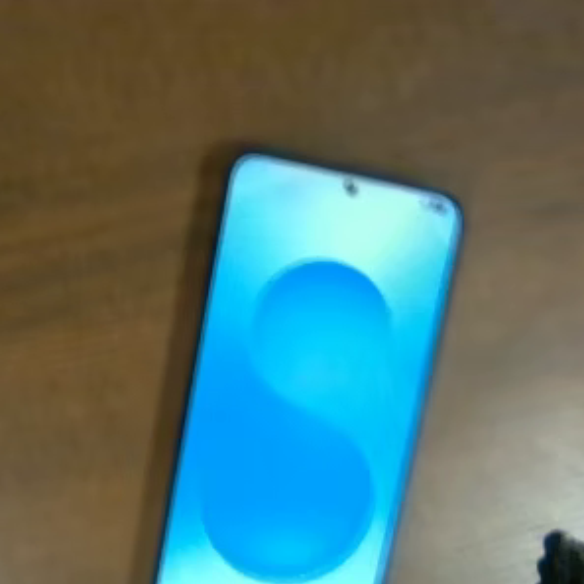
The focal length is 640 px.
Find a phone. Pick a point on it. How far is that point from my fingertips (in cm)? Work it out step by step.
Where the fingertips would meet: pixel (239, 579), depth ≈ 9.5 cm
Phone: pixel (337, 240), depth ≈ 19.9 cm
Forward = object depth - fingertip depth = 19.9 - 9.5 = 10.4 cm
Right of the fingertips ≈ 2.9 cm
Down from the fingertips ≈ -6.9 cm
Distance = √(forward² + right² + down²) = √(10.4² + 2.9² + (-6.9)²) = 12.8 cm
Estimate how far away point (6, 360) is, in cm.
20.0
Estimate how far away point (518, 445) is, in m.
0.225
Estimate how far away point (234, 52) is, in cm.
19.7
